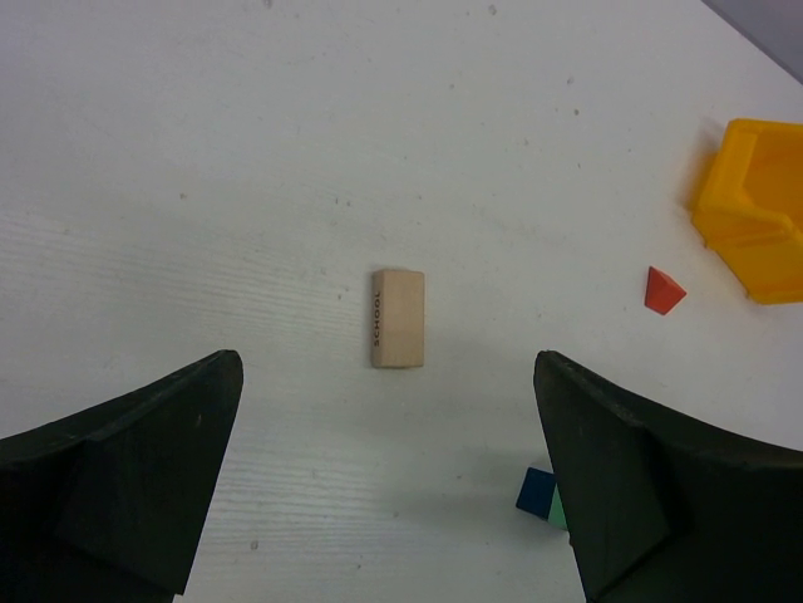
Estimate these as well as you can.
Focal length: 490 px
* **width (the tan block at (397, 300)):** 3.2 cm
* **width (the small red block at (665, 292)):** 3.3 cm
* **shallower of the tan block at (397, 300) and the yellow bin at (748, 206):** the tan block
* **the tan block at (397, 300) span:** 5.9 cm
